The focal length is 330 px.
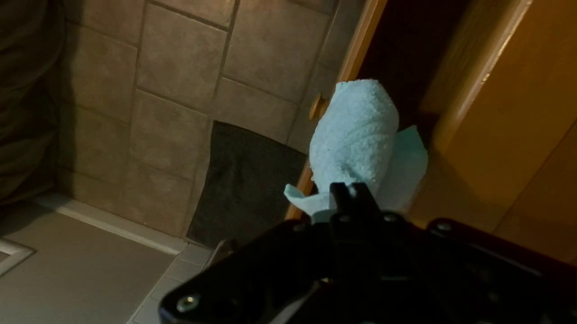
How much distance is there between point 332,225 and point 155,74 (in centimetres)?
130.8

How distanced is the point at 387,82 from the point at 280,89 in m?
0.71

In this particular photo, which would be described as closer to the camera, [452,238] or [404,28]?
[452,238]

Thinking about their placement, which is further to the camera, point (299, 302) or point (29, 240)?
point (29, 240)

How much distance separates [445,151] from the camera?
0.980 ft

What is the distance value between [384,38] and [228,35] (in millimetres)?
797

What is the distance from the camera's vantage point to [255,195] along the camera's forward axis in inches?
54.24

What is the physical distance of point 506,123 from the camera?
0.915ft

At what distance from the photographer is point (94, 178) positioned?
4.941 ft

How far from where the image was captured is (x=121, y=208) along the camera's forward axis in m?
1.55

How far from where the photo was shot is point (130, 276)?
4.360 ft

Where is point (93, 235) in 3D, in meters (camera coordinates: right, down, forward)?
(-0.869, 0.313, 1.461)

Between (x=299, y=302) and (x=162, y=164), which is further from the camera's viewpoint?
(x=162, y=164)

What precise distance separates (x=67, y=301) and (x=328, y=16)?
134.0 cm

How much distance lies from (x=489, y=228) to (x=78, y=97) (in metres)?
1.52

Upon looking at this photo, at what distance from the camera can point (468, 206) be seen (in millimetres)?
316

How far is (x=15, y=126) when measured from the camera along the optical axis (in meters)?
1.30

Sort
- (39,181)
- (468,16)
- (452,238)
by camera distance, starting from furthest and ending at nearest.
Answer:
(39,181), (468,16), (452,238)

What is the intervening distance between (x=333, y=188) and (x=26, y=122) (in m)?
1.61

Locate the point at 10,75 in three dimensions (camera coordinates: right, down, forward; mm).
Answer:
(-985, -313, 1165)

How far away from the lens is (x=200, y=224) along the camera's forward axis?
1493mm

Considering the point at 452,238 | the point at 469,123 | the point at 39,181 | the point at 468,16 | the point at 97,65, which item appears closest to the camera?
the point at 452,238

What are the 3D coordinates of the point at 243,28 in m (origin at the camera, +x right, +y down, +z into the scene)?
(-0.162, -0.470, 1.138)
